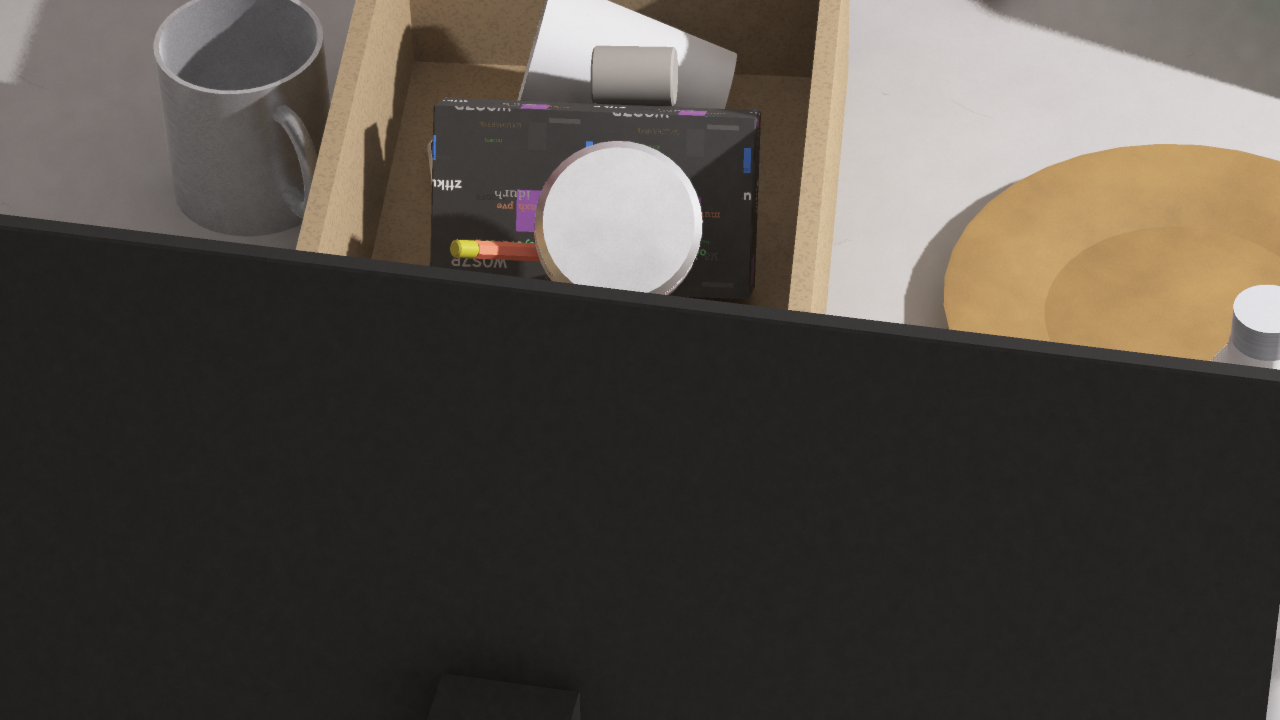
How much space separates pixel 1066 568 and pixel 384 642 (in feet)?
0.917

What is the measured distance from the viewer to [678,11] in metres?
2.244

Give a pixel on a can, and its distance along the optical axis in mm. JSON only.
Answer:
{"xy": [618, 220], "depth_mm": 2015}

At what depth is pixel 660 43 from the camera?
7.148 ft

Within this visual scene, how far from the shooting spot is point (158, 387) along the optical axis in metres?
1.490

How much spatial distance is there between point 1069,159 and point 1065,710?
726 millimetres

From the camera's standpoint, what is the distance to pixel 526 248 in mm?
2039

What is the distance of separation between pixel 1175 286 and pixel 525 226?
13.74 inches

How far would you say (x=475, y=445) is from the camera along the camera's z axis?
1.475 meters

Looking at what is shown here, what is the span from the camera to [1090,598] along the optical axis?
4.798 feet

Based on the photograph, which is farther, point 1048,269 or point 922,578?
point 1048,269

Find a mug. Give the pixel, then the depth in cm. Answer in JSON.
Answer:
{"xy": [248, 133], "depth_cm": 213.5}

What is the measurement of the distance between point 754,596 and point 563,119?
63.5cm

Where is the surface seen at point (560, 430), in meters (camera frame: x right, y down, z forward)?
(-0.029, 0.026, 1.461)

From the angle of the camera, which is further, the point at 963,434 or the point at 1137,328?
the point at 1137,328

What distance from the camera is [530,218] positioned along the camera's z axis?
2102 millimetres

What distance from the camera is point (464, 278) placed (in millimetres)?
1423

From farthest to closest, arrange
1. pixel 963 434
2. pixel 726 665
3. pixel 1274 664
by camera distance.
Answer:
pixel 1274 664, pixel 726 665, pixel 963 434

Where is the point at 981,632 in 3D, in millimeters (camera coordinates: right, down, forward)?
(128, 102, 1487)
